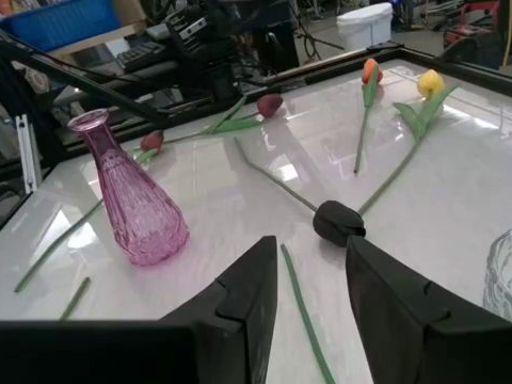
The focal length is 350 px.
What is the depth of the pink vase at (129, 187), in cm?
31.8
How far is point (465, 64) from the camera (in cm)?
55.1
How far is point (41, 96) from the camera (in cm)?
67.7
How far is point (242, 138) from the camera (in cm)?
56.3
